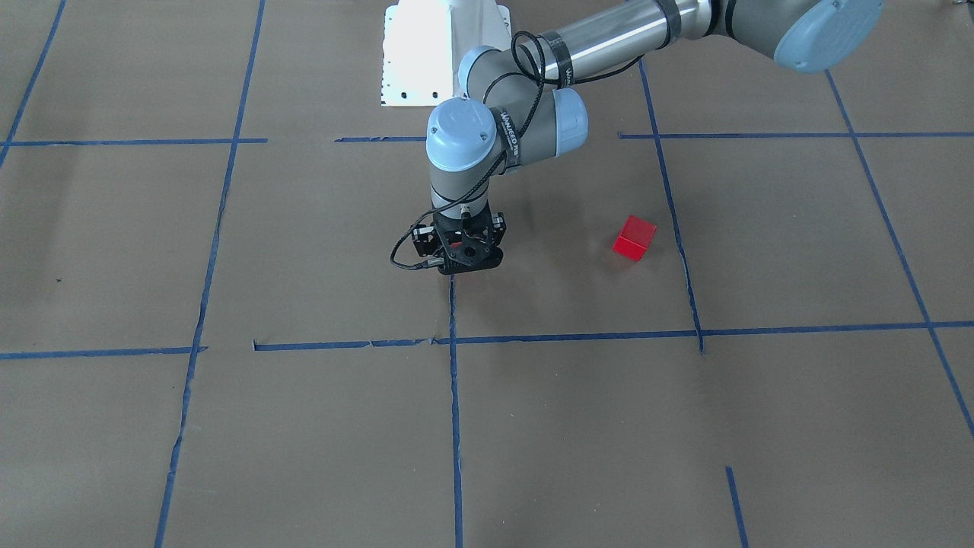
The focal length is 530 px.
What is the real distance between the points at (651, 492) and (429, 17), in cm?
85.9
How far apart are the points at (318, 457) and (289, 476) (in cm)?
4.6
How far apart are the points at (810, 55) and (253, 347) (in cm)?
87.2
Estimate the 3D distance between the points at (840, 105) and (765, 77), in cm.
15.6
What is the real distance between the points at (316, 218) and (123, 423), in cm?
42.0
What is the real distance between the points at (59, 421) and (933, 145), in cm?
160.2
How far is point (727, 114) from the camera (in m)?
1.057
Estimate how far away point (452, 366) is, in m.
0.816
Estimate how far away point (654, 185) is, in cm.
97.2
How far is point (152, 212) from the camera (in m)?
0.906
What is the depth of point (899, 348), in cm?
86.6
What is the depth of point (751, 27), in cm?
69.8
